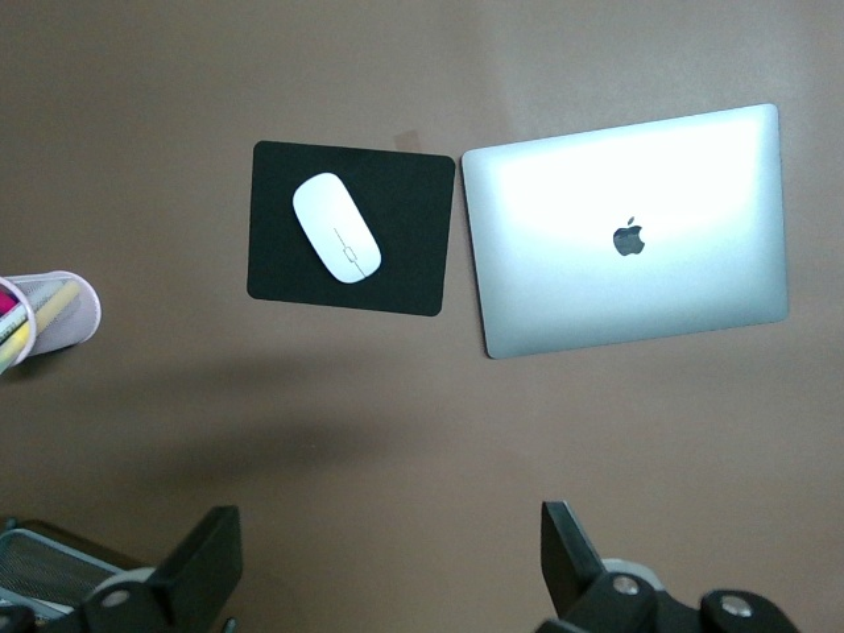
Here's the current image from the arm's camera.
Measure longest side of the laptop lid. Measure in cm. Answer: 30.4
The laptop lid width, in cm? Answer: 20.9
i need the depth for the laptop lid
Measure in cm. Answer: 50.3
